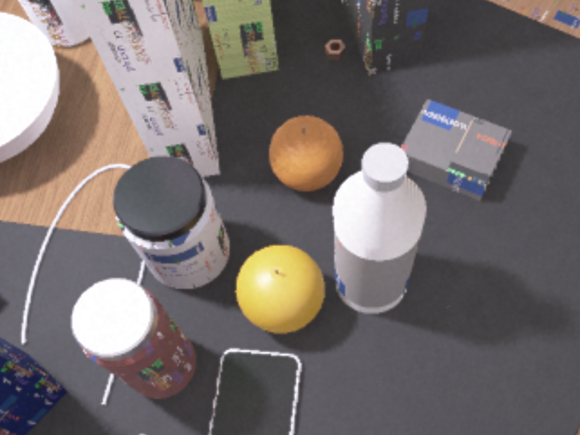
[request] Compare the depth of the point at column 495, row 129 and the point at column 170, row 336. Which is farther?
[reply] My answer is the point at column 495, row 129.
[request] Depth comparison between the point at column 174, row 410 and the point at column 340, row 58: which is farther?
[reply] Looks like the point at column 340, row 58.
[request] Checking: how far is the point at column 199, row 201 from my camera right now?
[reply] It's roughly 51.1 centimetres from the lens.
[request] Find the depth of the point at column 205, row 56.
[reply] Approximately 73.1 centimetres.
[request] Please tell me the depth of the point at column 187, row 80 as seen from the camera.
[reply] Roughly 53.4 centimetres.
